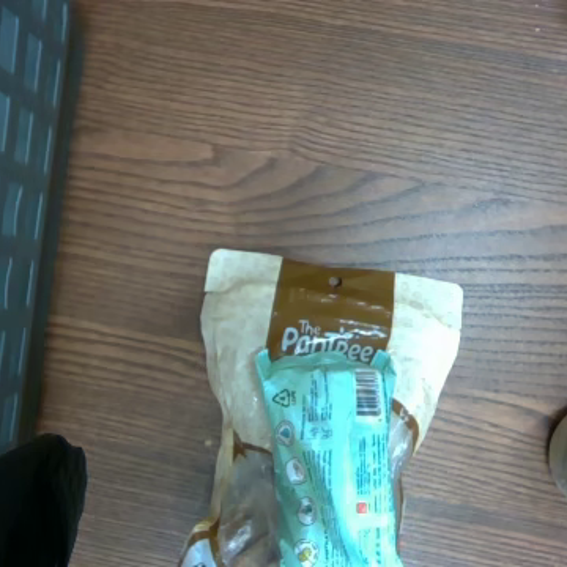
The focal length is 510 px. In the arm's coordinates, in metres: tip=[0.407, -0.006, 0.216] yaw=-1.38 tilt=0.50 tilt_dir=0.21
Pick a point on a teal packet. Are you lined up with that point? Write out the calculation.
Teal packet: at (326, 391)
Going straight down, the gripper lands at: (323, 361)
Offset right in the picture: about 0.001 m
Offset up in the picture: about -0.015 m
Picture right, in the arm's axes = (cos(yaw), sin(yaw)) = (cos(-1.38), sin(-1.38)) = (0.190, -0.982)
Picture up, in the arm's axes = (-sin(yaw), cos(yaw)) = (0.982, 0.190)
Move = offset right * picture right + offset up * picture up = 0.001 * (0.190, -0.982) + (-0.015) * (0.982, 0.190) = (-0.015, -0.004) m
Target = tip + move = (0.407, -0.006) + (-0.015, -0.004) = (0.392, -0.010) m
Distance to move = sqrt((-0.015)^2 + (-0.004)^2) = 0.016 m
Lined up (within 0.02 m)? 0.016 < 0.02, so yes
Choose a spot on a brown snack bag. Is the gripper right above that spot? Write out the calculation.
Brown snack bag: at (292, 307)
Going straight down, the gripper lands at: (323, 361)
Offset right in the picture: about -0.019 m
Offset up in the picture: about 0.028 m
Picture right, in the arm's axes = (cos(yaw), sin(yaw)) = (cos(-1.38), sin(-1.38)) = (0.190, -0.982)
Picture up, in the arm's axes = (-sin(yaw), cos(yaw)) = (0.982, 0.190)
Move = offset right * picture right + offset up * picture up = -0.019 * (0.190, -0.982) + 0.028 * (0.982, 0.190) = (0.024, 0.024) m
Target = tip + move = (0.407, -0.006) + (0.024, 0.024) = (0.431, 0.018) m
Distance to move = sqrt(0.024^2 + 0.024^2) = 0.034 m
Lined up (within 0.02 m)? 0.034 >= 0.02, so no
